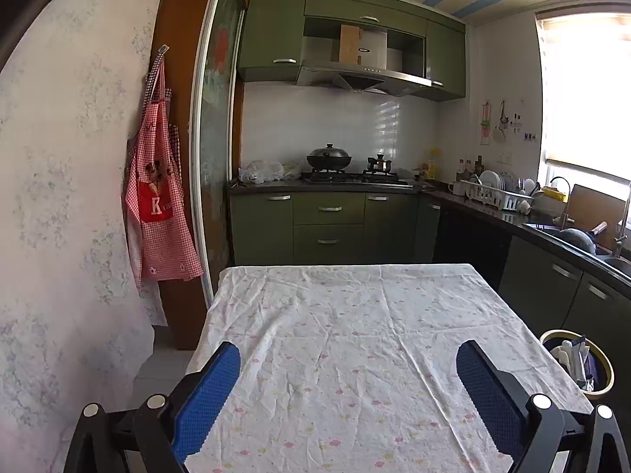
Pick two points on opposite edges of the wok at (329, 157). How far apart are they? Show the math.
Actual span ≈ 31.1 cm
Edges: (306, 157), (351, 157)
Span in pixels = 351 - 306 = 45 px
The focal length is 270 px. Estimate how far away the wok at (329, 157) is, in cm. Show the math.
Distance = focal length * actual span / span in pixels = 270 * 31.1 / 45 = 186.6 cm
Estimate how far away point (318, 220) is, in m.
1.713
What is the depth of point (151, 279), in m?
1.015
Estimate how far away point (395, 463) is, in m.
0.227
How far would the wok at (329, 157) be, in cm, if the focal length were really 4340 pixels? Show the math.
Distance = focal length * actual span / span in pixels = 4340 * 31.1 / 45 = 2999.4 cm
